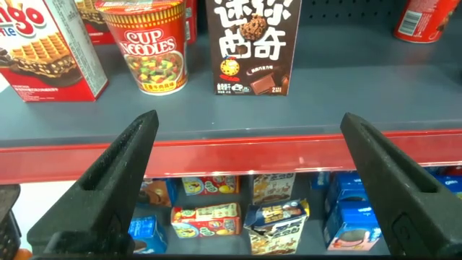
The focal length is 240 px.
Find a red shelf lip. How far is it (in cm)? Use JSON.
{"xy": [231, 156], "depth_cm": 23.7}
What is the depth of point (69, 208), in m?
0.068
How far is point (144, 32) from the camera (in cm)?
22.9
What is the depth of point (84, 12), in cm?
36.7
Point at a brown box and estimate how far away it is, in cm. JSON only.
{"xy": [252, 43], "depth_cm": 23.7}
